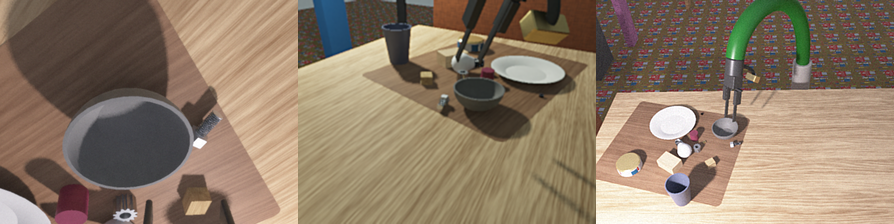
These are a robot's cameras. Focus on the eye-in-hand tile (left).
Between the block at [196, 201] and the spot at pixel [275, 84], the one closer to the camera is the spot at pixel [275, 84].
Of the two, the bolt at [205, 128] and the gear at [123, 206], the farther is the gear.
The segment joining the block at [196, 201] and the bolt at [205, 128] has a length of 11 centimetres.
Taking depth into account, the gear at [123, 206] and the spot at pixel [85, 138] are 11 centimetres apart.
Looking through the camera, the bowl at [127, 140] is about 24 centimetres away.
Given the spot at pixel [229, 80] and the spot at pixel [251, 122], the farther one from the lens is the spot at pixel [251, 122].
